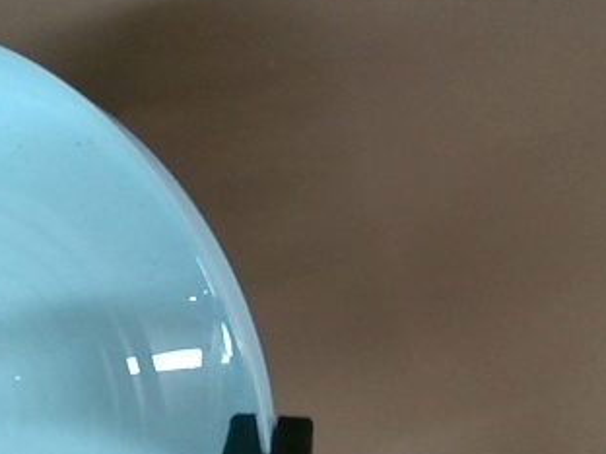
Which is the more faraway one, the spot at (x=504, y=247) or the spot at (x=144, y=301)? Use a full sentence.
Answer: Between the spot at (x=504, y=247) and the spot at (x=144, y=301), the greater distance from the camera belongs to the spot at (x=504, y=247).
Which is the more faraway one, the spot at (x=78, y=389) or the spot at (x=206, y=72)? Use a full sentence.
Answer: Between the spot at (x=78, y=389) and the spot at (x=206, y=72), the greater distance from the camera belongs to the spot at (x=206, y=72).
How much further from the lens than the spot at (x=356, y=32) is the spot at (x=368, y=453)? Use a full sentence.
Answer: The extra depth of the spot at (x=368, y=453) over the spot at (x=356, y=32) is 136 millimeters.
Depth of the spot at (x=439, y=226) from the viewer? Use a full sentence.
Answer: From the lens, the spot at (x=439, y=226) is about 524 millimeters away.
Taking depth into account, what's the distance between the spot at (x=356, y=32) and the spot at (x=206, y=72)? Use a full sentence.
Answer: The Euclidean distance from the spot at (x=356, y=32) to the spot at (x=206, y=72) measures 96 millimeters.
